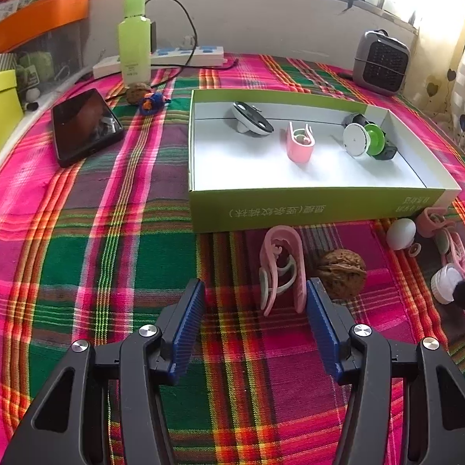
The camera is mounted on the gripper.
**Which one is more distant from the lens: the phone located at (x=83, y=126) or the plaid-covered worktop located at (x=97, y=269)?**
The phone

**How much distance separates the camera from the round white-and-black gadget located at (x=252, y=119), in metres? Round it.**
0.20 metres

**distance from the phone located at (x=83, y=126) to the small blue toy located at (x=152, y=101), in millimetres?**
82 millimetres

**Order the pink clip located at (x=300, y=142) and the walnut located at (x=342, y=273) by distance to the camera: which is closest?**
The walnut

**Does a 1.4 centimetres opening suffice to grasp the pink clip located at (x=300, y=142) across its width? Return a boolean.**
False

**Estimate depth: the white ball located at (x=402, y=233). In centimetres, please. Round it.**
14 centimetres

